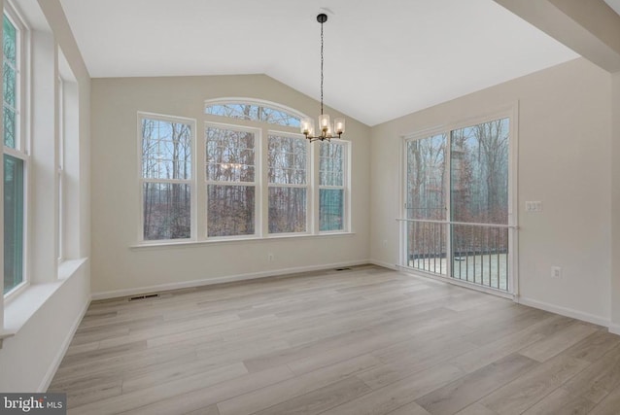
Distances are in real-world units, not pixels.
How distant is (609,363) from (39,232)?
4399 millimetres

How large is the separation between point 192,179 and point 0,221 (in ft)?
9.73

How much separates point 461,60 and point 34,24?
4056mm

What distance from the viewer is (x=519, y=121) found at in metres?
3.59

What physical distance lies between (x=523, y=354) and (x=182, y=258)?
3.98m

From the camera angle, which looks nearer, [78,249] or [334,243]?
[78,249]

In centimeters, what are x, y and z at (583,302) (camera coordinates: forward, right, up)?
(308, 283, -99)

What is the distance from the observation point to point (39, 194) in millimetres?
2222

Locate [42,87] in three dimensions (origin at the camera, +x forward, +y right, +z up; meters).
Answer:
(2.23, -2.01, 0.90)

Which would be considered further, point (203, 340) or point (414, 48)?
point (414, 48)

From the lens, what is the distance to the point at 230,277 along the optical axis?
14.9 ft

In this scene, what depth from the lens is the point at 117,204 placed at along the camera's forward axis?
3824 millimetres

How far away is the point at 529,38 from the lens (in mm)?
2993

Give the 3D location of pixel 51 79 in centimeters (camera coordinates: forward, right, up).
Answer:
(224, -195, 97)

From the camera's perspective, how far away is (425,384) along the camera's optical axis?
2.00m

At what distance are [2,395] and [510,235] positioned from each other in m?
4.64

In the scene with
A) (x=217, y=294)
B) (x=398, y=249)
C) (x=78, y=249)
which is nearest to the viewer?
(x=78, y=249)

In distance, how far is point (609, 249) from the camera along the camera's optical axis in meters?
2.87

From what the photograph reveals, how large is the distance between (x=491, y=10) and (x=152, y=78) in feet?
13.2

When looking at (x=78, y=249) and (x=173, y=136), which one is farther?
(x=173, y=136)

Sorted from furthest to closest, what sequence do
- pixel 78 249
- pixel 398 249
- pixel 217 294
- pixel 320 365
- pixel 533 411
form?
1. pixel 398 249
2. pixel 217 294
3. pixel 78 249
4. pixel 320 365
5. pixel 533 411

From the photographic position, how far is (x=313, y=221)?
17.4 feet

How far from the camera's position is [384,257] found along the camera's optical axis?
5611mm
